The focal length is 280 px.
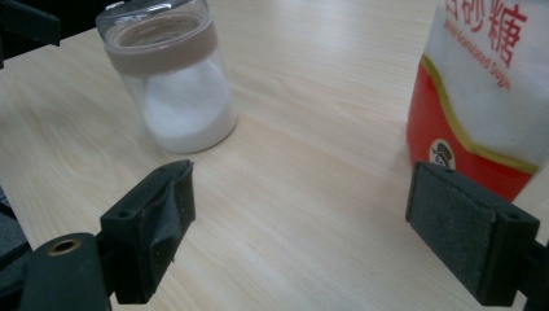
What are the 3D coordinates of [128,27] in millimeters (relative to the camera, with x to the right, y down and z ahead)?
(-109, -95, 209)

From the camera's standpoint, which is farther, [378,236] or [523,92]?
[378,236]

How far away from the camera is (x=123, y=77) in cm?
20.0

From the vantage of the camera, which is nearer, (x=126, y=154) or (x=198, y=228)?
(x=198, y=228)

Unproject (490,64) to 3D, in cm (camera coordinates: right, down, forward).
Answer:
(9.5, -4.0, 12.3)

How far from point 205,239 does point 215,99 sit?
0.108 metres

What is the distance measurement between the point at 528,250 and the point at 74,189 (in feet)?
0.909

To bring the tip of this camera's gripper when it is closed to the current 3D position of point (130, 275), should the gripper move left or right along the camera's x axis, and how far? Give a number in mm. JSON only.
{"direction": "left", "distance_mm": 43}

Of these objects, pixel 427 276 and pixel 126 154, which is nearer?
pixel 427 276

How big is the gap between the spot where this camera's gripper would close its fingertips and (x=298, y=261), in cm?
7.6

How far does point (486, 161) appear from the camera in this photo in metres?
0.131

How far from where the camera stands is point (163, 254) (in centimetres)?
7.5

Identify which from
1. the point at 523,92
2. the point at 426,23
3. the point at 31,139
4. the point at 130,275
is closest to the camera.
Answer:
the point at 130,275

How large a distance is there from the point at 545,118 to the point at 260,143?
178mm

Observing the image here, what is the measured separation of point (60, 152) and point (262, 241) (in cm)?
22.7

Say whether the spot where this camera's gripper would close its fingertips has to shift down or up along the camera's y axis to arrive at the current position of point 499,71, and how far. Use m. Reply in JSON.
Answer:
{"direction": "up", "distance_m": 0.042}

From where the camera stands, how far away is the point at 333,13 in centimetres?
44.2

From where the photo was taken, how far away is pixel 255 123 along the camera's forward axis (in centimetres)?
26.2

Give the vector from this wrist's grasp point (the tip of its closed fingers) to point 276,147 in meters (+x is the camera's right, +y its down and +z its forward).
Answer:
(-0.007, -0.013, 0.124)

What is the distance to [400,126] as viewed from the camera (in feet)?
0.777

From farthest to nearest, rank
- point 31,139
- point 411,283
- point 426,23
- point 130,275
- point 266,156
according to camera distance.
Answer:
1. point 426,23
2. point 31,139
3. point 266,156
4. point 411,283
5. point 130,275

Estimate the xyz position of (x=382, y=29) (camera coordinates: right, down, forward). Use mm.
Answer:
(148, -172, 381)

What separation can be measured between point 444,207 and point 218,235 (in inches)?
5.48

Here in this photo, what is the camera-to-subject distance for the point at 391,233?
6.63 inches

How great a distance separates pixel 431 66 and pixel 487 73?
0.051m

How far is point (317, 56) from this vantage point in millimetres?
347

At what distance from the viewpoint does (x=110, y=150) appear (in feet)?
0.855
